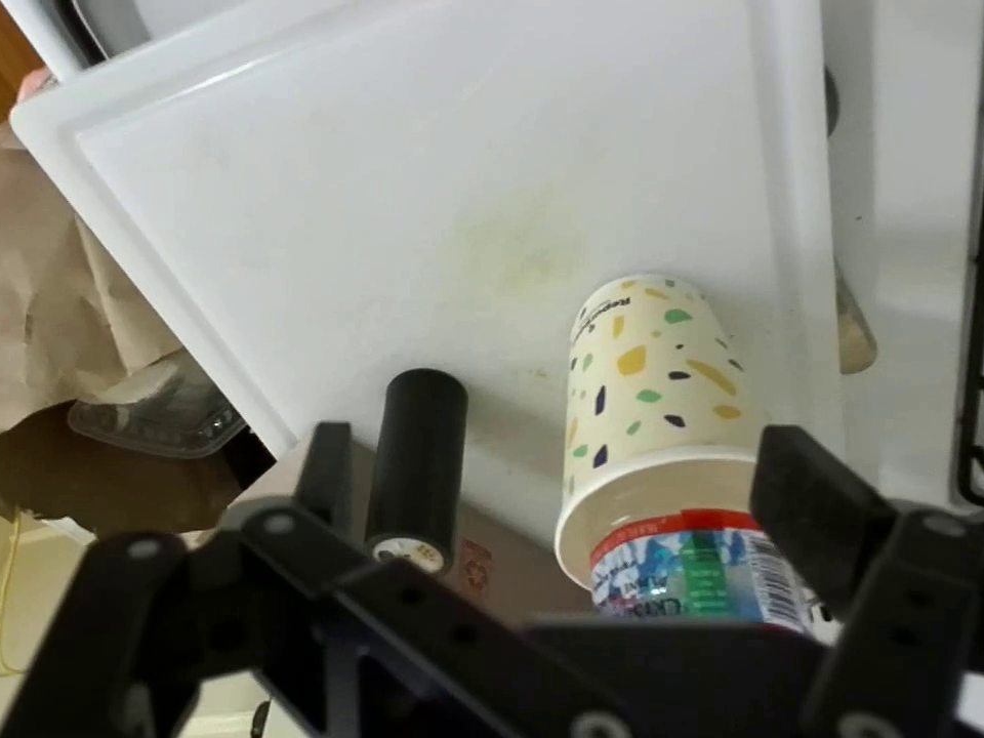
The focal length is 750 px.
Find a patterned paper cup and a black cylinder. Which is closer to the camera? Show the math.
Patterned paper cup: pixel (664, 413), depth ~ 24.0 cm
Black cylinder: pixel (423, 426), depth ~ 33.4 cm
Compare the depths: 24.0 < 33.4
Closer to the camera: patterned paper cup
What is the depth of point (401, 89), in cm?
26.8
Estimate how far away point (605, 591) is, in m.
0.234
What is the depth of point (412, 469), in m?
0.317
